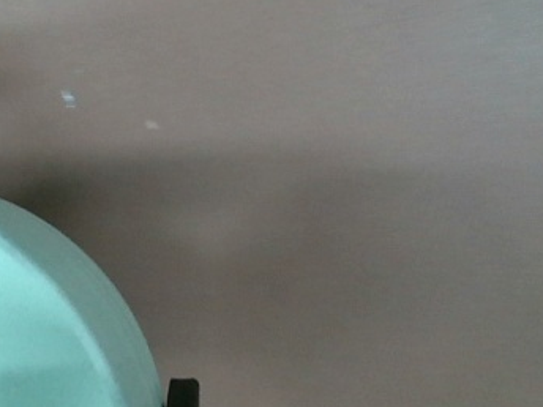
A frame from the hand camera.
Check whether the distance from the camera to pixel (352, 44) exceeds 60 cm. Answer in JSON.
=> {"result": false}
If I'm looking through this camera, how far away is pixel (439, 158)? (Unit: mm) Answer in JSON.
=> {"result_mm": 286}
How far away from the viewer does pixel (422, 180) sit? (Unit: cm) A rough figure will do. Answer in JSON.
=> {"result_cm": 29}
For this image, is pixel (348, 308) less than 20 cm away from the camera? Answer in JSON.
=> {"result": false}
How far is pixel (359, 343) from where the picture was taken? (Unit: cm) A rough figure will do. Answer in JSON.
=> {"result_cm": 30}
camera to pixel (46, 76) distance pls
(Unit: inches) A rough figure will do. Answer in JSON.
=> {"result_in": 12}
